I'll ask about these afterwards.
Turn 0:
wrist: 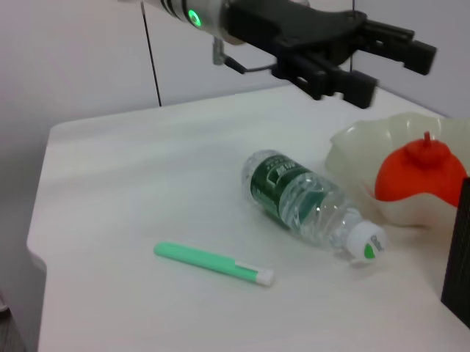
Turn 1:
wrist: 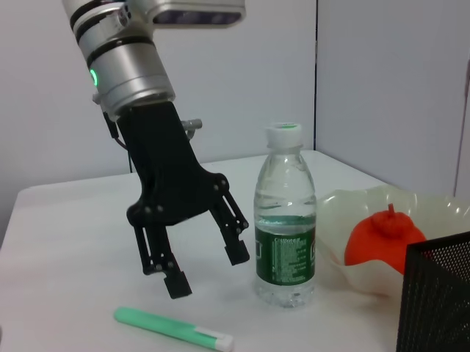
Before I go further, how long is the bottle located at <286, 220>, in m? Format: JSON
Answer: {"estimate_m": 0.177}
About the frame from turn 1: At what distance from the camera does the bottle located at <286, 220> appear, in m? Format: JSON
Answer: {"estimate_m": 0.405}
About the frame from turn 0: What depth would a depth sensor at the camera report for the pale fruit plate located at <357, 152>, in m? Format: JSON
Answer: {"estimate_m": 0.514}
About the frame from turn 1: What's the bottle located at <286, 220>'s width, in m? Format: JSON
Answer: {"estimate_m": 0.059}
